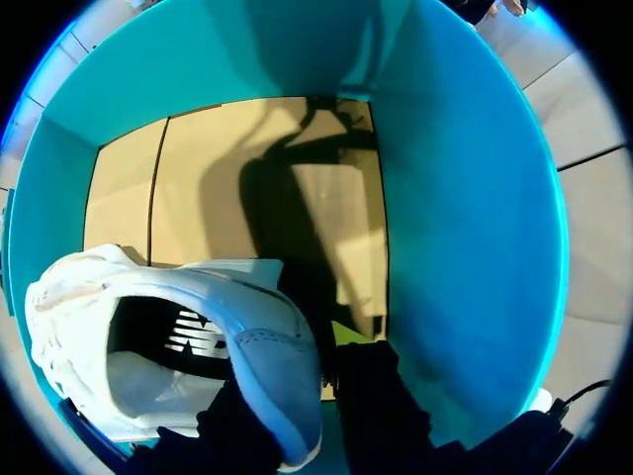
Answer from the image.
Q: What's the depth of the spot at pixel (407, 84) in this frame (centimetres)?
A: I'd estimate 9.7 centimeters.
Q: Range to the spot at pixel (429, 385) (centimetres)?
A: Depth: 8.9 centimeters.
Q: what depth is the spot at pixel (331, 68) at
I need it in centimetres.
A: It's 13.1 centimeters away.
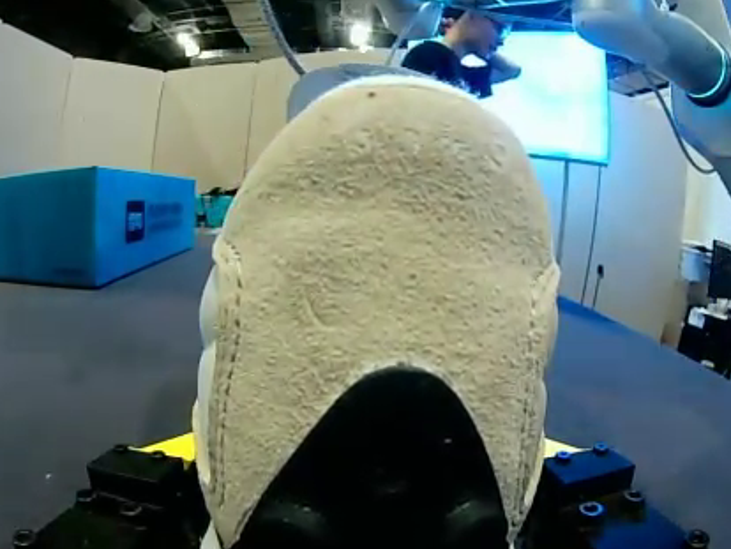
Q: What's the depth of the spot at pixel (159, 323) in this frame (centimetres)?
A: I'd estimate 28.0 centimeters.
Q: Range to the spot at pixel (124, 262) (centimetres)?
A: Depth: 41.5 centimeters.
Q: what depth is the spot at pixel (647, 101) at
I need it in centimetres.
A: It's 190.4 centimeters away.
